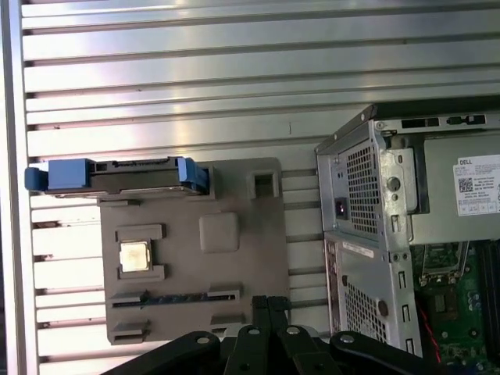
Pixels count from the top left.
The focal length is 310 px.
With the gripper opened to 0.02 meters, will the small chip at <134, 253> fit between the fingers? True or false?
false
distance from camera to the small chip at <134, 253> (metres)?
approx. 0.351 meters
